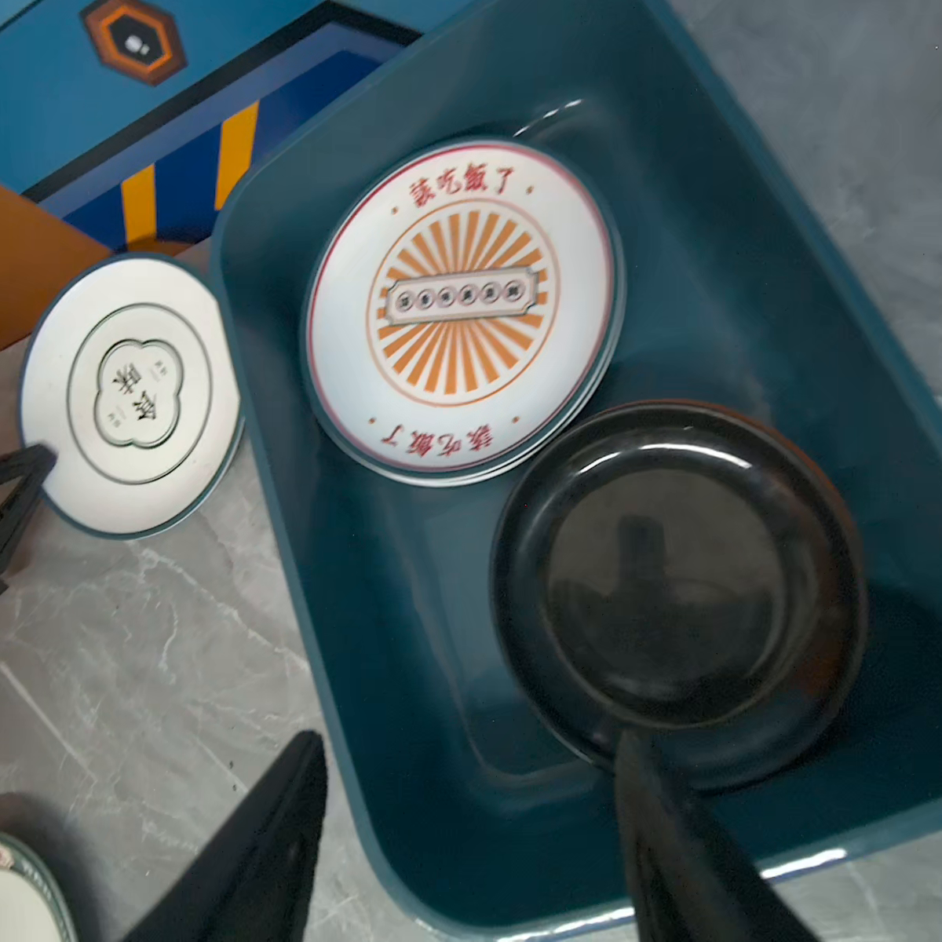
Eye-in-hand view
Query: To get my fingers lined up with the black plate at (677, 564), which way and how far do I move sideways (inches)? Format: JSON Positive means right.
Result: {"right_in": 3.6}
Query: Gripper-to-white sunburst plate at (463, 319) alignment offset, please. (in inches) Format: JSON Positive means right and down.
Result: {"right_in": -0.3, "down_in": -0.9}
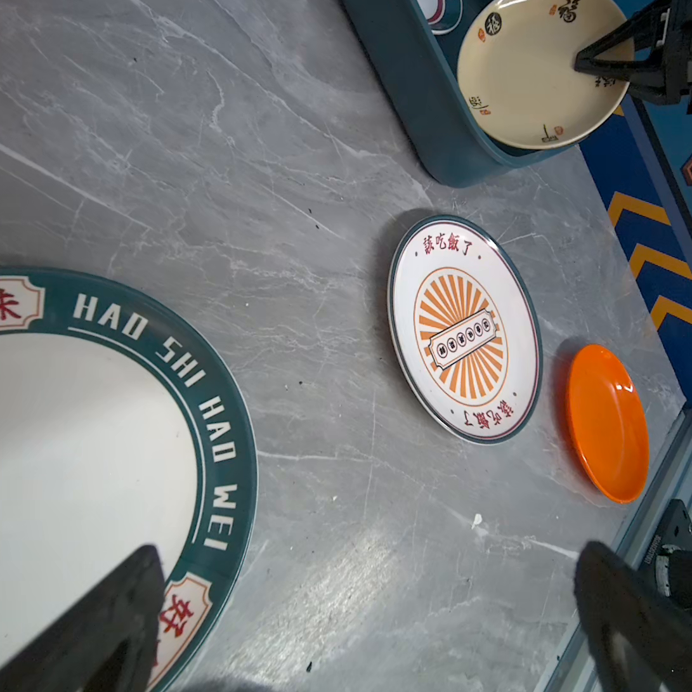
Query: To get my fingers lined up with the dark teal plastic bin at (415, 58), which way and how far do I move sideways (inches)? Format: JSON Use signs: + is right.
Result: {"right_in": 1.3}
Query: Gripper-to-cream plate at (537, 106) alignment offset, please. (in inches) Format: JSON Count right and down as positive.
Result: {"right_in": 6.1, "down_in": -3.1}
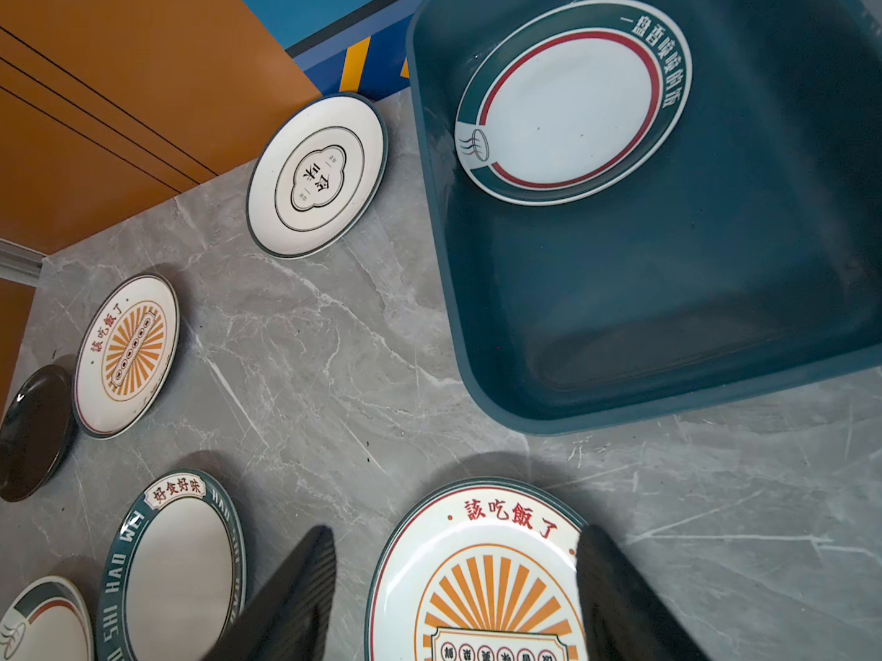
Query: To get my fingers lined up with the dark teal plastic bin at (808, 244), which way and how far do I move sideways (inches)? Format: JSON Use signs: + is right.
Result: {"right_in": 8.3}
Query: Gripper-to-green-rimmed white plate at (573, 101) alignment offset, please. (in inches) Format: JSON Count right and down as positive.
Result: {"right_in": 3.6, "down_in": -3.1}
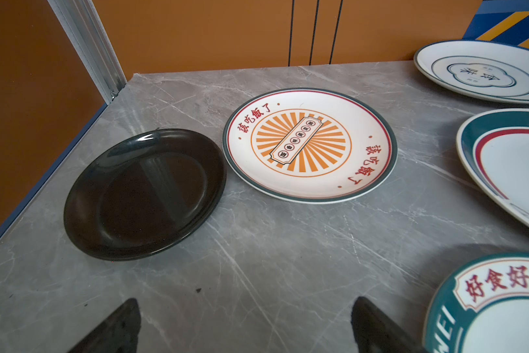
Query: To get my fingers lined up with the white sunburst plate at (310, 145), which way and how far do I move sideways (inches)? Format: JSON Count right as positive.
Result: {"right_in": 2.7}
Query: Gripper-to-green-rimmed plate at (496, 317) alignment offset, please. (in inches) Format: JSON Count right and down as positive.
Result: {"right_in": 5.9, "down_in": 1.5}
